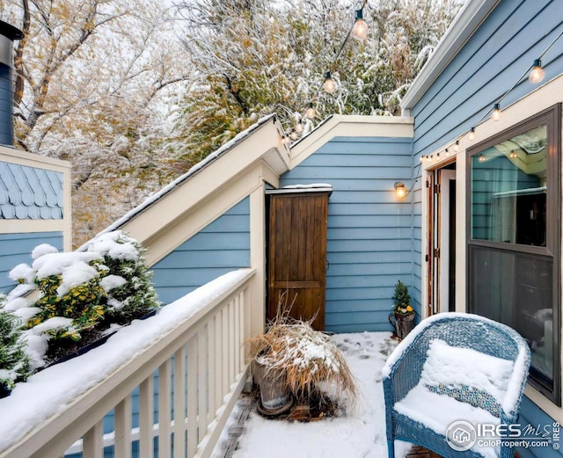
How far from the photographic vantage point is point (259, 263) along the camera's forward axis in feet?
8.11

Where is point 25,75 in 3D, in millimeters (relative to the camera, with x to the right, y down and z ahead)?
(-5453, -3285, 5520)

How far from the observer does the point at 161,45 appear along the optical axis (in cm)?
671

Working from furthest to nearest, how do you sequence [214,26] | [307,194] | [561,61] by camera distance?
[214,26] > [307,194] > [561,61]

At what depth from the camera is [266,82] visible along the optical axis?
5578 millimetres

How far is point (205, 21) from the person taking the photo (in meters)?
5.82

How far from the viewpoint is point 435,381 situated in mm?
1576

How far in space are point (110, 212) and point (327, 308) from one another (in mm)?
5998

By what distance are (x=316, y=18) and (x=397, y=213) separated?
5.03 m

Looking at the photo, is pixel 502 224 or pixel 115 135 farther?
pixel 115 135

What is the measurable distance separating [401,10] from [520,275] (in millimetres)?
6359

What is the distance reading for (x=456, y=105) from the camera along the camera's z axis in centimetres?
245

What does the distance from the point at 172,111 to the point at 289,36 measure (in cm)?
321

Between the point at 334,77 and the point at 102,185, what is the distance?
604cm

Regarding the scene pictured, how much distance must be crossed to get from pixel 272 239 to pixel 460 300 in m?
1.82

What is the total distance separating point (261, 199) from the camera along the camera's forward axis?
2482 mm

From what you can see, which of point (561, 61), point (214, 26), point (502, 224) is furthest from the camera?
point (214, 26)

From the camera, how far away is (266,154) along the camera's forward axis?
2.46 meters

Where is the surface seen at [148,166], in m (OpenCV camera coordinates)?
(-3.36, -1.57, 6.52)

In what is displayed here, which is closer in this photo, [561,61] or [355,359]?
[561,61]

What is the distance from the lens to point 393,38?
534cm

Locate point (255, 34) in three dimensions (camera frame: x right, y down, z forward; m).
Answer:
(-0.58, -4.32, 5.75)

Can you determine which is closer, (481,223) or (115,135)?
(481,223)
